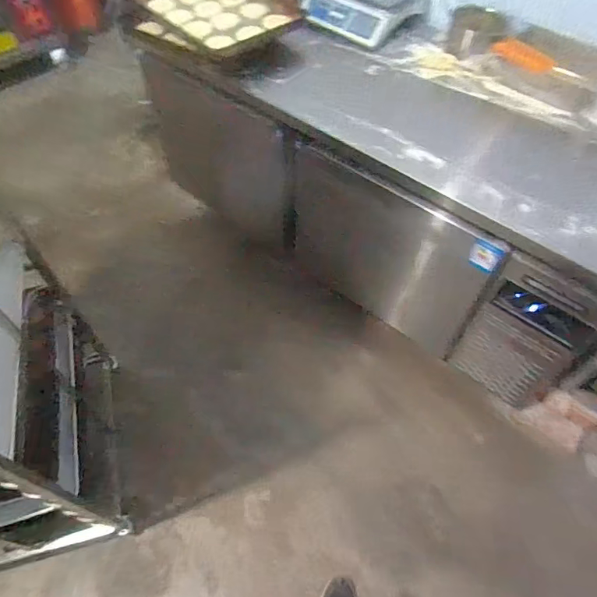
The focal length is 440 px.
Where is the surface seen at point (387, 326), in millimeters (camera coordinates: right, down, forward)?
(365, 117, 1790)

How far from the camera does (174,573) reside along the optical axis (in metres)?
1.302

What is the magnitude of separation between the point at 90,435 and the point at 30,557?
1.182 ft

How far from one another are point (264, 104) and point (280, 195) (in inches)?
14.56

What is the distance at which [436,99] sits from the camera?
1.564 meters

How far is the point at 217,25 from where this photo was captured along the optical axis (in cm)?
155.8

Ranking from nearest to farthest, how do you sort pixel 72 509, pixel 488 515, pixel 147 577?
pixel 72 509 → pixel 147 577 → pixel 488 515

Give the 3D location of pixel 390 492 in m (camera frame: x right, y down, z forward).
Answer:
(0.306, 0.646, 1.443)

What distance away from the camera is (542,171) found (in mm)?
1411

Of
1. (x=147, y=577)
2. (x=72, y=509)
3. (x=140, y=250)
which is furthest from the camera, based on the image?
(x=140, y=250)

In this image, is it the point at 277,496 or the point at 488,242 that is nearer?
the point at 488,242

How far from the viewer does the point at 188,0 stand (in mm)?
1651

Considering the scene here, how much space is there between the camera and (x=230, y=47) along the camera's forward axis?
4.815ft

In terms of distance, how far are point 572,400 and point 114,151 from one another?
93.34 inches

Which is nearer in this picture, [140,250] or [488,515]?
[488,515]

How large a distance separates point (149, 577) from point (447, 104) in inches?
71.03

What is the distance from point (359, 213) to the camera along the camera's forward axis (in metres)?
1.765

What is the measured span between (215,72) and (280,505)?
146.4 cm

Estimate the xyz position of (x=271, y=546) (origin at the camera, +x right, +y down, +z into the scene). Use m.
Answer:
(-0.082, 0.779, 1.371)

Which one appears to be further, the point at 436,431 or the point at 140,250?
the point at 140,250

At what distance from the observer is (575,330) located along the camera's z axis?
1120 mm

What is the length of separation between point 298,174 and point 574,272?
3.361ft

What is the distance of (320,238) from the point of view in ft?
5.981
